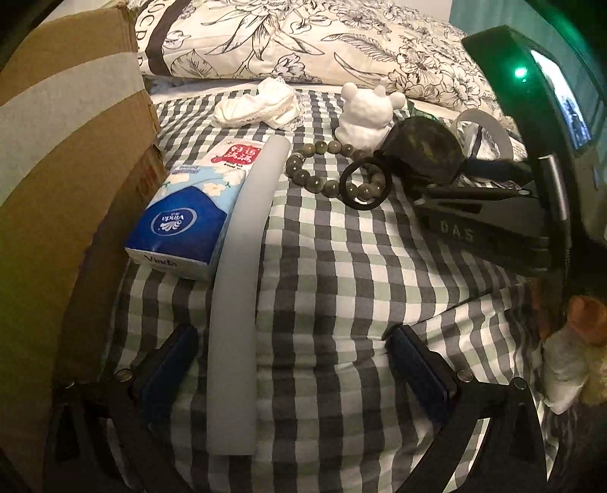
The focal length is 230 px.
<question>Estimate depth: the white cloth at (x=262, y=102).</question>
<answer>around 7.3 inches</answer>
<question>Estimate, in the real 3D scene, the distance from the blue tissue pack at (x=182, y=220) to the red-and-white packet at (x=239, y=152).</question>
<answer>around 3.8 inches</answer>
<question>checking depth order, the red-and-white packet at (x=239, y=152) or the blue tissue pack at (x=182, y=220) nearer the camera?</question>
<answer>the blue tissue pack</answer>
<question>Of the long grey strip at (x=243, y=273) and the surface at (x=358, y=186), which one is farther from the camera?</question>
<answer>the surface at (x=358, y=186)</answer>
